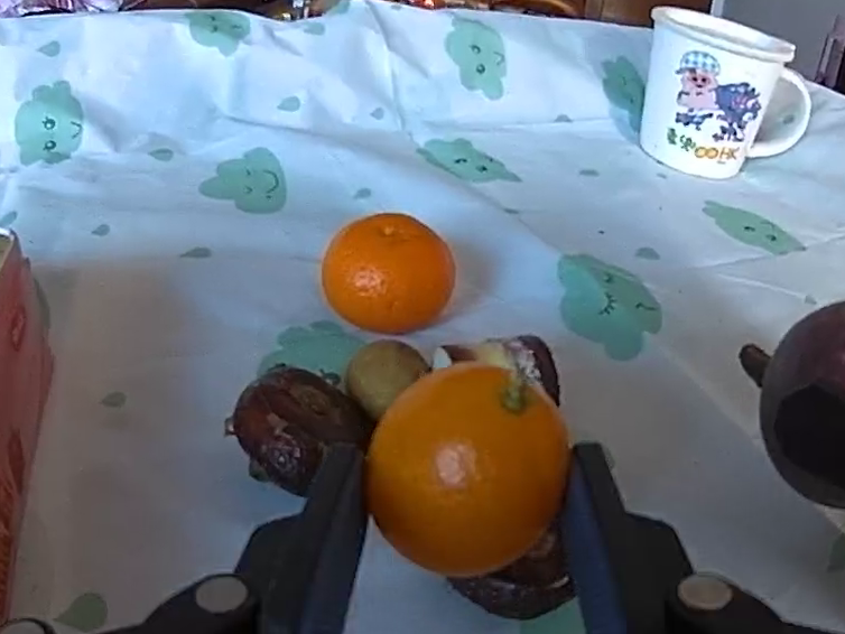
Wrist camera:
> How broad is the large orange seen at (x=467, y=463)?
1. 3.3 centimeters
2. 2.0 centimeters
1.
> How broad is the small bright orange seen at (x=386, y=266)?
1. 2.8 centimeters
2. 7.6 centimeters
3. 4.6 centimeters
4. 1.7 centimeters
3.
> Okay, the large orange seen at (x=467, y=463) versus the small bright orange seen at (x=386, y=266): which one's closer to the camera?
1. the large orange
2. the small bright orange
1.
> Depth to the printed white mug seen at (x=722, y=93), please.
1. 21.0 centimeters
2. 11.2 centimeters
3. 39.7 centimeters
3.
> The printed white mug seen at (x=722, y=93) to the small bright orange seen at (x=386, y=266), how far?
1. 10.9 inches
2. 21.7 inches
1.
